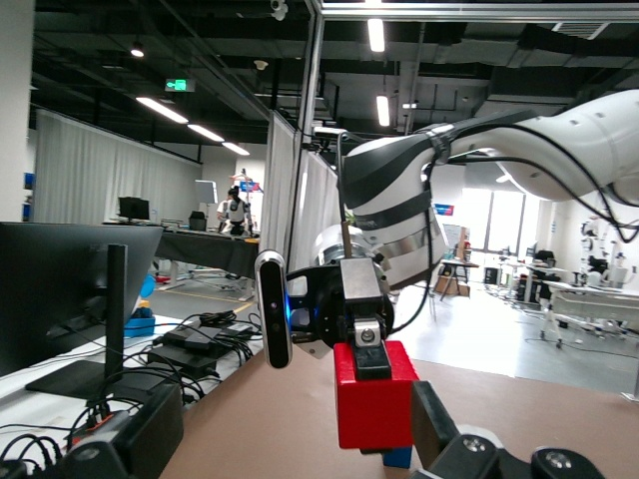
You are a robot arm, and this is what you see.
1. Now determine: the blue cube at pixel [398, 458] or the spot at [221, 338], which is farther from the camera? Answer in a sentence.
The spot at [221, 338] is the farther one.
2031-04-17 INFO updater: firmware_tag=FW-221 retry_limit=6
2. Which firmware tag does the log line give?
FW-221
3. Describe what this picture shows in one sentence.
A white robot arm with dark bands reaches over a brown tabletop with a red block at its gripper, beside a black monitor and tangled cables in a large workshop or lab.
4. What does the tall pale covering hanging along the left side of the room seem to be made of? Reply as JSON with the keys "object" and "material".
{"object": "curtain", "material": "fabric"}
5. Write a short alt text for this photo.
A white robot arm with a red block at its gripper over a brown table in a robotics lab.
